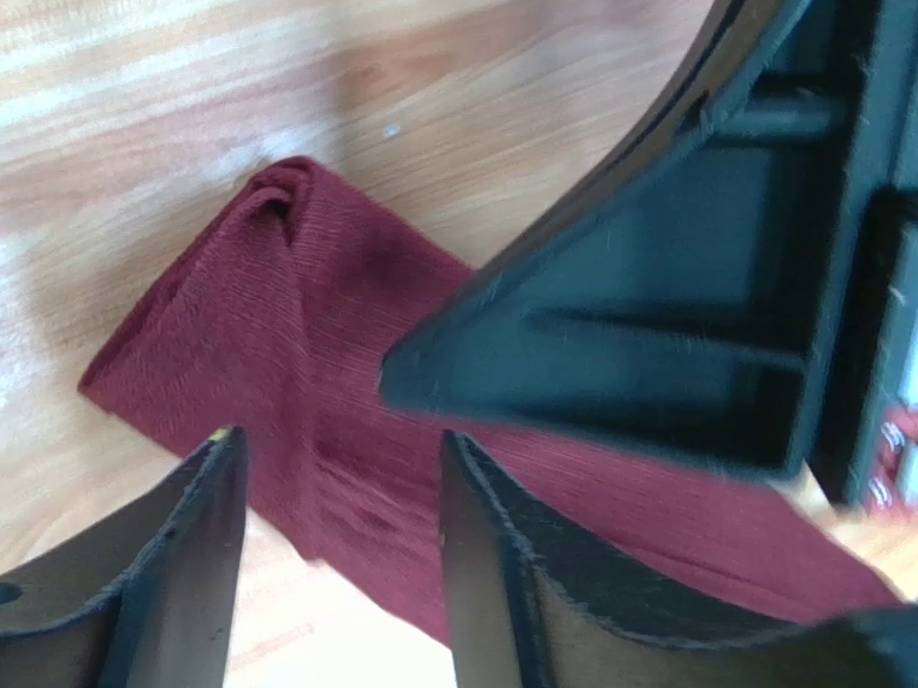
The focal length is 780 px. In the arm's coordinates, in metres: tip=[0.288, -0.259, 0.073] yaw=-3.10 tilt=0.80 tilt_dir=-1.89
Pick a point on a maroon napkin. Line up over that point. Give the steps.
Maroon napkin: at (247, 347)
Where the gripper would land: (272, 399)
Error right in the image ~ -0.006 m
Error up in the image ~ 0.014 m
Image right, in the arm's axes = (cos(yaw), sin(yaw)) = (cos(-3.10), sin(-3.10)) = (-0.999, -0.042)
Image up, in the arm's axes = (-sin(yaw), cos(yaw)) = (0.042, -0.999)
Move = error right * image right + error up * image up = -0.006 * (-0.999, -0.042) + 0.014 * (0.042, -0.999) = (0.007, -0.014) m
Target = tip + move = (0.288, -0.259) + (0.007, -0.014) = (0.295, -0.273) m
Length of the move = sqrt(0.007**2 + (-0.014)**2) = 0.016 m
Lined up already (within 0.02 m)? 0.016 < 0.02, so yes
